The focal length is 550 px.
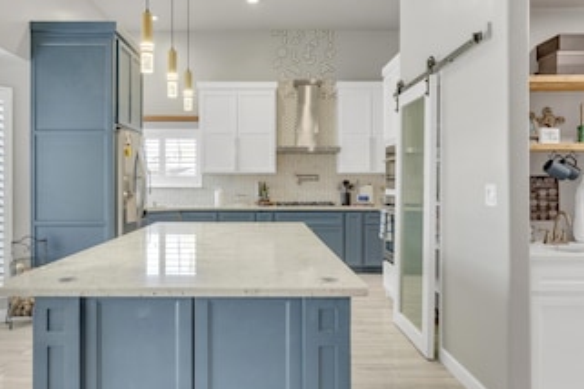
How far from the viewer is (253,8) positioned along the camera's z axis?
650 cm

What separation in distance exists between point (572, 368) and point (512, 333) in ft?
1.29

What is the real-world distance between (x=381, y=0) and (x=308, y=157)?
226cm

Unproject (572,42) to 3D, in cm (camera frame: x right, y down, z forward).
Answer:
(157, -86, 314)

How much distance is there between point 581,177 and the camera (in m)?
3.34

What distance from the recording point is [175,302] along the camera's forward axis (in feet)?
6.09

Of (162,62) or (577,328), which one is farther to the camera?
(162,62)

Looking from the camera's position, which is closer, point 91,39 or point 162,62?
point 91,39

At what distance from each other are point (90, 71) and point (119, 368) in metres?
3.44

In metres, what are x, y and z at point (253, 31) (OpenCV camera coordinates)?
(-0.54, -2.24, 7.46)

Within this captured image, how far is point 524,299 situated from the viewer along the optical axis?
280cm

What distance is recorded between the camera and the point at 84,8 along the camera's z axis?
20.0 feet

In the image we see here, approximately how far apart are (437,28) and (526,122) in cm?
130

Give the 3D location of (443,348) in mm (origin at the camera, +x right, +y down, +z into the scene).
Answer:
(1017, 1040, 3793)

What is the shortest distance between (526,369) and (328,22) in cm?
539

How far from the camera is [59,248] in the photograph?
469 cm

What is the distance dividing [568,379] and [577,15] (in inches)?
84.5

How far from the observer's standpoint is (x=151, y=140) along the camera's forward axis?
24.3ft

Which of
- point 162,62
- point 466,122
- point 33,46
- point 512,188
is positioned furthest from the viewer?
point 162,62

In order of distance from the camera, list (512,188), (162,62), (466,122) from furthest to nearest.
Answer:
(162,62)
(466,122)
(512,188)

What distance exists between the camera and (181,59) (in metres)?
7.54

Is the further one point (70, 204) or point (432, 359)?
point (70, 204)

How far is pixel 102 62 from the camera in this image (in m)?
4.62
